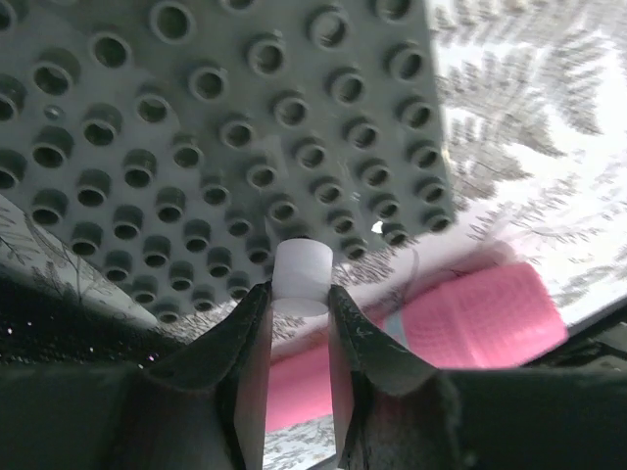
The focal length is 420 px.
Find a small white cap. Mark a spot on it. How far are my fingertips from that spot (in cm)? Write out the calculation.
Where the fingertips would meet: at (300, 292), depth ≈ 14.9 cm
Small white cap: at (302, 276), depth ≈ 13.7 cm
Ahead = object depth - fingertip depth = 13.7 - 14.9 = -1.2 cm
Right of the fingertips ≈ 0.1 cm
Down from the fingertips ≈ -0.7 cm
Total distance = √(ahead² + right² + down²) = √((-1.2)² + 0.1² + (-0.7)²) = 1.4 cm
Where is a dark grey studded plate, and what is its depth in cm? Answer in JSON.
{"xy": [183, 127], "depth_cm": 11.4}
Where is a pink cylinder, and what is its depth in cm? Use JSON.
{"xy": [477, 313], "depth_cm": 17.4}
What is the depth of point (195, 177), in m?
0.13
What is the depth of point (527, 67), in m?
0.13
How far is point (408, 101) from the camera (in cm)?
12.0
